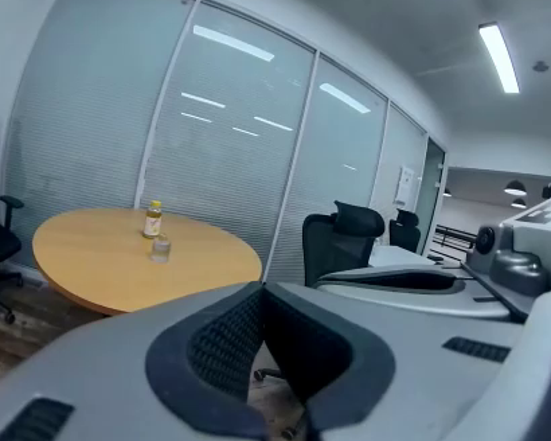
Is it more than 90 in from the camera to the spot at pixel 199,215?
No.
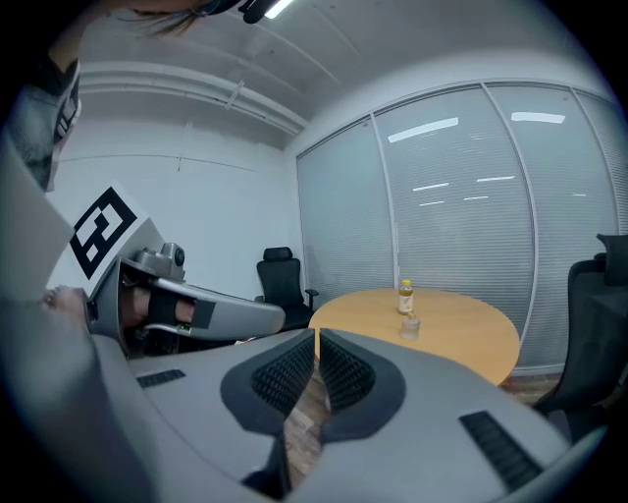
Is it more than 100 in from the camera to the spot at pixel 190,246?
No.
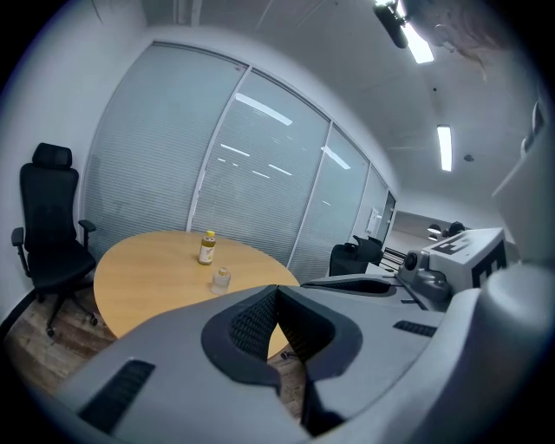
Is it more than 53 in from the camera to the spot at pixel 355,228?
Yes.
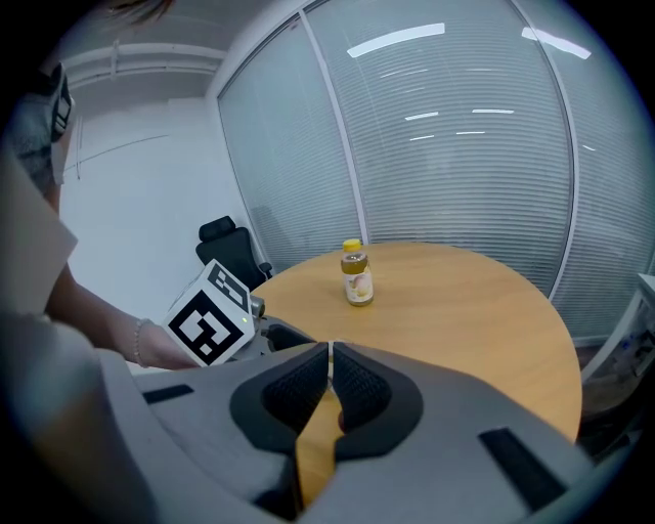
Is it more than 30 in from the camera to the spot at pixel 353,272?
No.
